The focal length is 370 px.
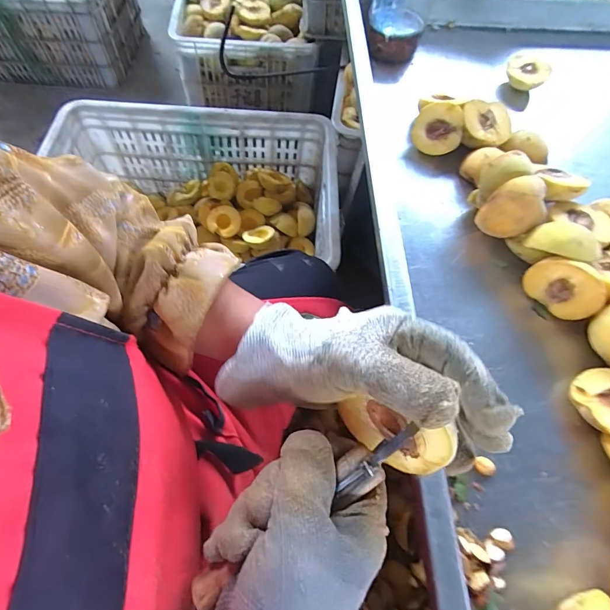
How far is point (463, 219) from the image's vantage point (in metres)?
0.469

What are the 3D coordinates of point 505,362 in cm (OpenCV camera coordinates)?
(20.0, 5.2, 40.3)

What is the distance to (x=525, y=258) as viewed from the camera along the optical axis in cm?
42.6

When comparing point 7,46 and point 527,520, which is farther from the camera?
point 7,46

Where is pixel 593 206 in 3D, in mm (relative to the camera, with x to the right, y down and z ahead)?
(348, -125, 469)

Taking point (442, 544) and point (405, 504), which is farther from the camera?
point (405, 504)

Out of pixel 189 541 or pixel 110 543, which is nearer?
pixel 110 543

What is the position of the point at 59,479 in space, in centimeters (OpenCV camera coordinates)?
(-9.6, 6.6, 14.8)

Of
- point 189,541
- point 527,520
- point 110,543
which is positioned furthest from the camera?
point 527,520

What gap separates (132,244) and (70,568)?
179 millimetres

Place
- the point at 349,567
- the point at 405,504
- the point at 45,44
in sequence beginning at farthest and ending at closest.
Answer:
the point at 45,44
the point at 405,504
the point at 349,567

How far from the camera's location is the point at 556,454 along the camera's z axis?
37.4cm

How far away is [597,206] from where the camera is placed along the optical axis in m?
0.467

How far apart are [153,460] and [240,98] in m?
0.983

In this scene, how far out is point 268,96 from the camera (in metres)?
0.923

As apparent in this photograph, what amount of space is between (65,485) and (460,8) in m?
0.836

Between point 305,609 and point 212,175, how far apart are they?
2.485ft

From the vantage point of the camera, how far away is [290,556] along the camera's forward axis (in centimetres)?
17.9

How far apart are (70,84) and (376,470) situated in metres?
1.369

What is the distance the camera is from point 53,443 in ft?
0.485

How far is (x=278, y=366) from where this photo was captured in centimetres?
22.2

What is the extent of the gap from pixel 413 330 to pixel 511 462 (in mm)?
223

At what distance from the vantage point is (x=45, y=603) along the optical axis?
0.446ft
